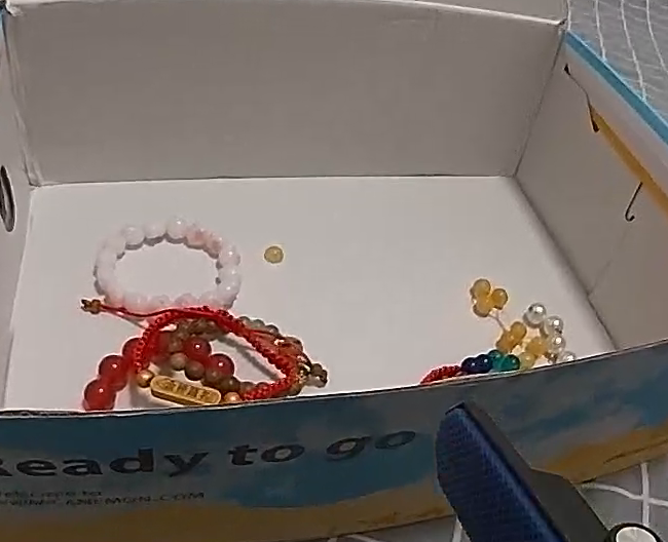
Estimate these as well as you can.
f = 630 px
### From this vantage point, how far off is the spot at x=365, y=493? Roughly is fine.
Depth: 20 cm.

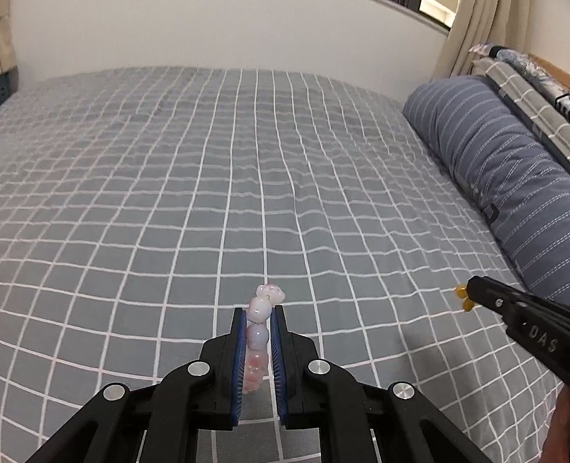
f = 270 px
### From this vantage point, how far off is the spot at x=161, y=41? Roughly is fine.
Depth: 68 cm.

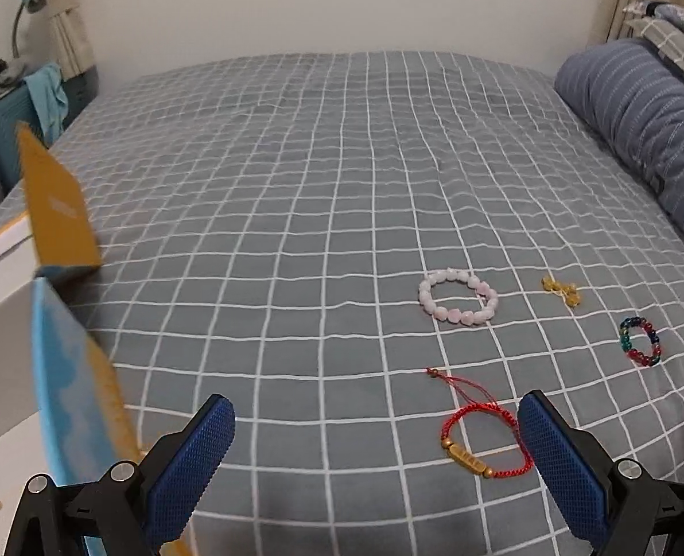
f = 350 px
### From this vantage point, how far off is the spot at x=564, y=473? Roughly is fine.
Depth: 7 cm.

